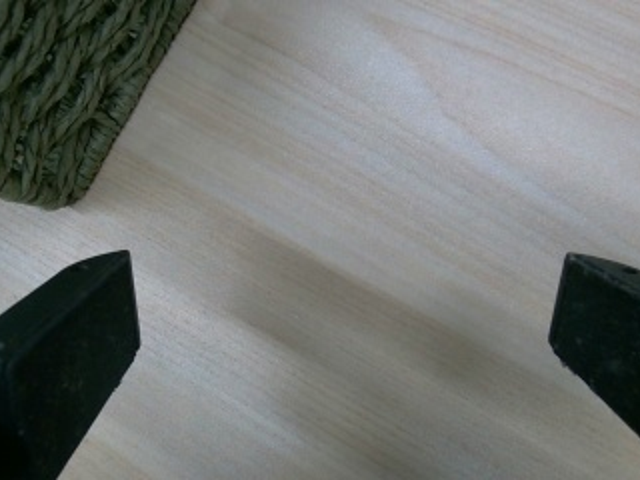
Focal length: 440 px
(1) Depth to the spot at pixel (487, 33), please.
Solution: 128 mm
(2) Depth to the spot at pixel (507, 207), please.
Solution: 125 mm
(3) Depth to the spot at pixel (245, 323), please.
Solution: 129 mm
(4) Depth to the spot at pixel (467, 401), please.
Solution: 124 mm
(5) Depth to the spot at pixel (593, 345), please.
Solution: 81 mm
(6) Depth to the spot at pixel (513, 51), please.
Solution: 127 mm
